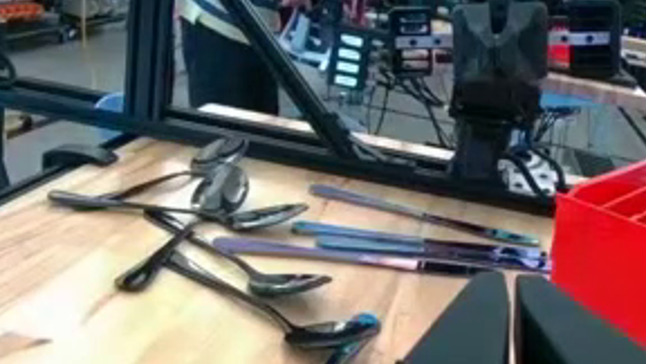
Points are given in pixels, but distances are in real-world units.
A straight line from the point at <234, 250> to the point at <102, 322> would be 13.5 centimeters long.
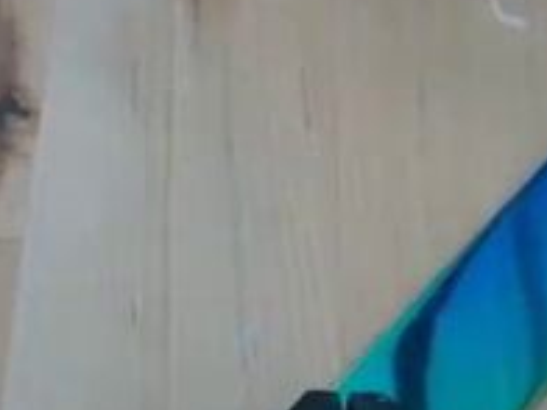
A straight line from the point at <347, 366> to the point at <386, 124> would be 4.3 centimeters long.
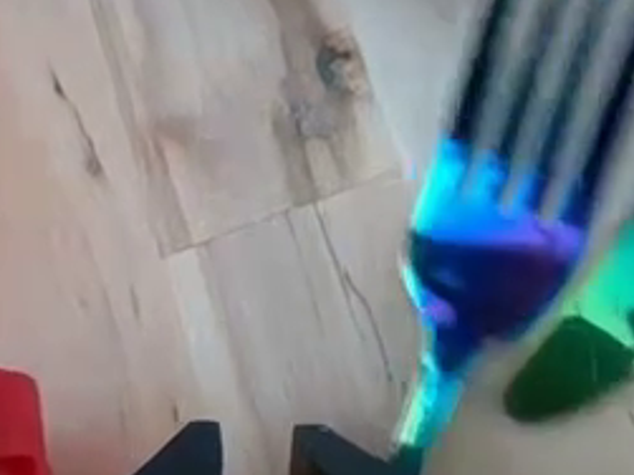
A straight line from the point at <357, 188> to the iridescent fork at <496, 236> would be 2.4 centimeters long.
